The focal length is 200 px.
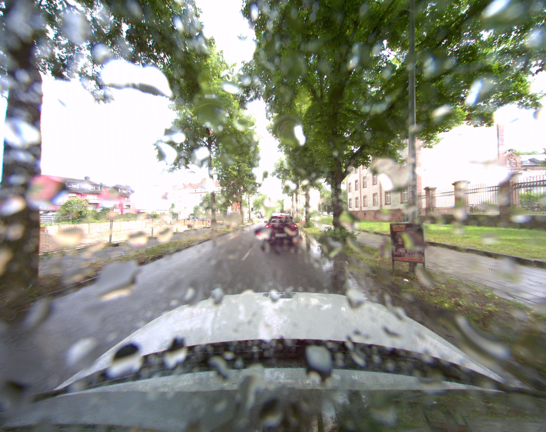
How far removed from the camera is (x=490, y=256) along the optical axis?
241 inches

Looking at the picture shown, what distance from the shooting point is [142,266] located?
272 inches

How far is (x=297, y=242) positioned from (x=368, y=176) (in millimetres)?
29588

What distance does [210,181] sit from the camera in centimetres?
1681

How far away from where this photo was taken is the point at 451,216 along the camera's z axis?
18152 millimetres

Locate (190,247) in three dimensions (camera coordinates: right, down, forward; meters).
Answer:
(-4.60, 1.70, 10.94)

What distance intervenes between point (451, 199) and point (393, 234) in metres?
24.1

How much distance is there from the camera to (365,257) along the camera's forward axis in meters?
6.45

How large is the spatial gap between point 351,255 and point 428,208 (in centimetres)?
1924

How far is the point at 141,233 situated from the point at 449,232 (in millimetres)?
53445

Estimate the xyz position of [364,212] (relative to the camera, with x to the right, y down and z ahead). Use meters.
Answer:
(15.67, -0.43, 36.40)

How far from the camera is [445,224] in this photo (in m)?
17.0

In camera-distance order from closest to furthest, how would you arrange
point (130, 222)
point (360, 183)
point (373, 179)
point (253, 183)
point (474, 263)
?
1. point (474, 263)
2. point (253, 183)
3. point (373, 179)
4. point (360, 183)
5. point (130, 222)

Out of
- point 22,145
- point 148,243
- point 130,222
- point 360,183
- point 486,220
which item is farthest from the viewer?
point 130,222

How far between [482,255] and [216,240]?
12.2m

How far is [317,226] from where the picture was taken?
23059 millimetres

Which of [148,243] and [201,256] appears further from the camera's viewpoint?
[148,243]

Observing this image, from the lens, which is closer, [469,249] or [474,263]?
[474,263]

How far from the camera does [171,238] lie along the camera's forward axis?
46.0ft

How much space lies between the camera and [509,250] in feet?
19.7

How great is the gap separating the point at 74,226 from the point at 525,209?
66.8 meters

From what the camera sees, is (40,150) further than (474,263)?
No

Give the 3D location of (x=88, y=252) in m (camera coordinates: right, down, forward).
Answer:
(-8.11, 1.59, 8.79)
